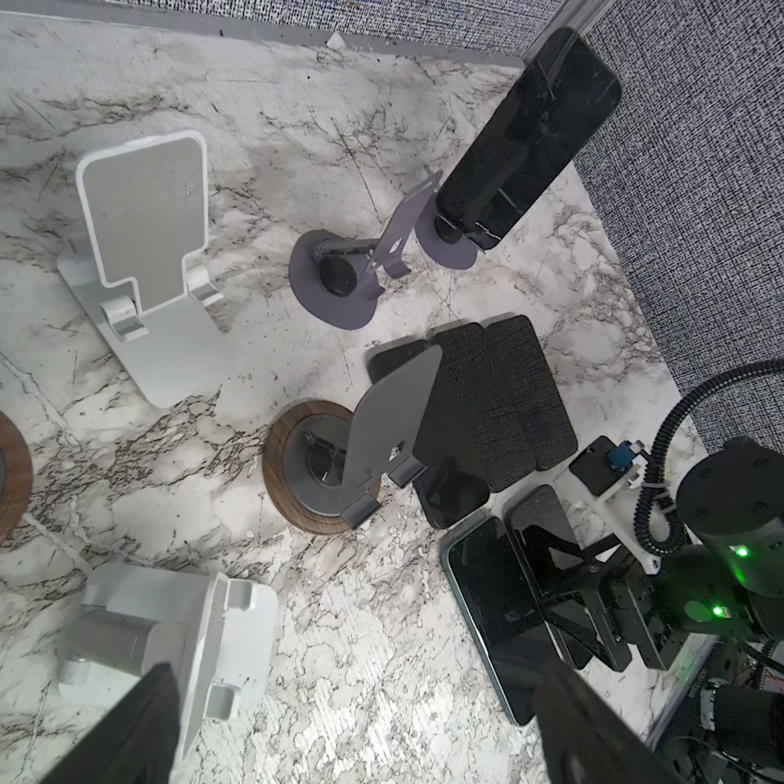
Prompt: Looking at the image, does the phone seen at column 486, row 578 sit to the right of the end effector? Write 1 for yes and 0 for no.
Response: 1

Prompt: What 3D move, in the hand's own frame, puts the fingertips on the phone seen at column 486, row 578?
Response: right 11.2 cm; down 19.1 cm; forward 22.8 cm

